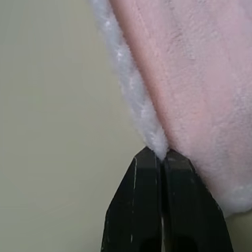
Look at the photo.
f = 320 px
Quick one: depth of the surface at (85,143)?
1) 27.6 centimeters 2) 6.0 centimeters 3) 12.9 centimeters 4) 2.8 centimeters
3
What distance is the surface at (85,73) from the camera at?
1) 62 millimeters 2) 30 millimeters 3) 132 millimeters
3
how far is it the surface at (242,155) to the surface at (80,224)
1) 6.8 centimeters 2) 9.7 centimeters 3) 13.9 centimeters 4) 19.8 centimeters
1
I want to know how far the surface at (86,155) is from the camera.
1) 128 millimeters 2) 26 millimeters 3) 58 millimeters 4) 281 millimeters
1
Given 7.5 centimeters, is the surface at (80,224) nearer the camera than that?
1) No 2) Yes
1
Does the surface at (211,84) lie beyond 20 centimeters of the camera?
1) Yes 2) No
2
